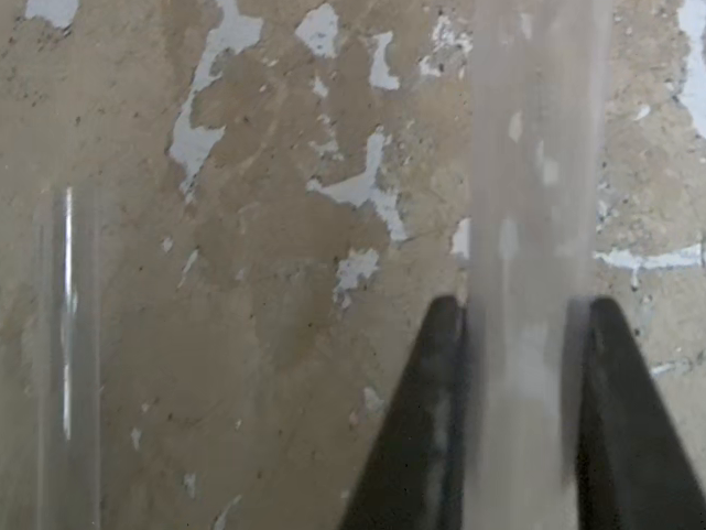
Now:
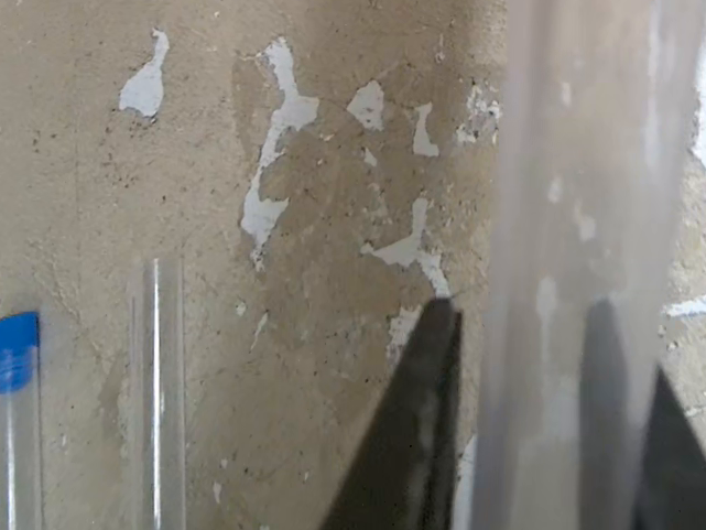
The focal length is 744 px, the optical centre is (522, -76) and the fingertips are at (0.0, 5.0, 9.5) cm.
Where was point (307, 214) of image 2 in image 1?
[247, 145]
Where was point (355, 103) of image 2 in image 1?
[304, 26]
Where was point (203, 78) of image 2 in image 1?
out of view
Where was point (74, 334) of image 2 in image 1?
out of view
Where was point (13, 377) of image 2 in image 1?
out of view
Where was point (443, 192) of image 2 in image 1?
[402, 128]
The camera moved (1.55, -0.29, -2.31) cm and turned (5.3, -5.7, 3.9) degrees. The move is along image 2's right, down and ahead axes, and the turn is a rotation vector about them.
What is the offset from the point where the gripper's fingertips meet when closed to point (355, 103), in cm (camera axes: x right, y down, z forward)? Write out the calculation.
Match in image 1: (304, 26)
Lens distortion: small
Without the rotation = (304, 26) rotated by (-5.3, 5.7, -3.9) degrees = (389, 106)
Parallax in x = 389 - 355 = 34 px
Pixels from centre = 389 - 522 = -133 px
Depth = (focal length * move right - pixels from centre * move ahead) / parallax = (744 * 1.55 - (-133) * (-2.31)) / 34 = (1153.2 - 307.23) / 34 = 845.97 / 34 = 24.9 cm
Right of the camera ≈ -5.6 cm
Down from the camera ≈ 5.6 cm
Offset = (right, down, depth) - fingertips = (-5.6, 5.6, 24.9) - (0.0, 5.0, 9.5) = (-5.6, 0.6, 15.4) cm
If I closed now, would that point be between the fingertips? no
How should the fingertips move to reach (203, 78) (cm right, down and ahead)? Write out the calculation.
Match in image 1: out of view, so can't triangulate
Estimated depth ≈ 27.3 cm
Right of the camera ≈ -11.7 cm
Down from the camera ≈ 5.3 cm
Offset = (right, down, depth) - fingertips = (-11.7, 5.3, 27.3) - (0.0, 5.0, 9.5) = (-11.7, 0.3, 17.8) cm
If I closed now, would that point be between the fingertips? no
